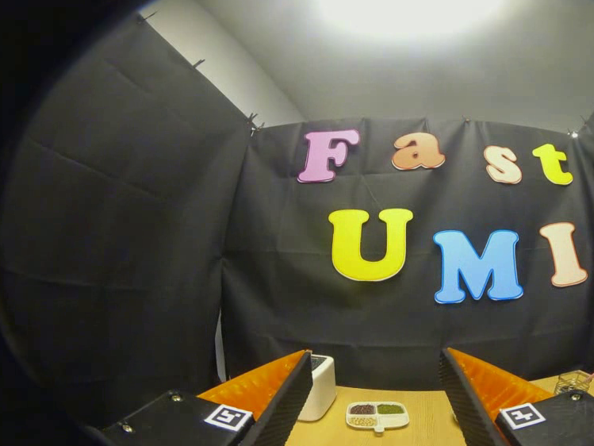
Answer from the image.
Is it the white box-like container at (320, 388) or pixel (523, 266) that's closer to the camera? That's the white box-like container at (320, 388).
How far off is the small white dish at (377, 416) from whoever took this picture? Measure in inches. Somewhere near 17.3 in.
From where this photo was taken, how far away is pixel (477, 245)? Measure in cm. The depth is 74.8 cm.
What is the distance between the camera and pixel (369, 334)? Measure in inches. Estimated at 29.9 in.
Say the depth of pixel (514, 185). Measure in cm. Estimated at 77.4 cm.
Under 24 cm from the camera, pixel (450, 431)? no
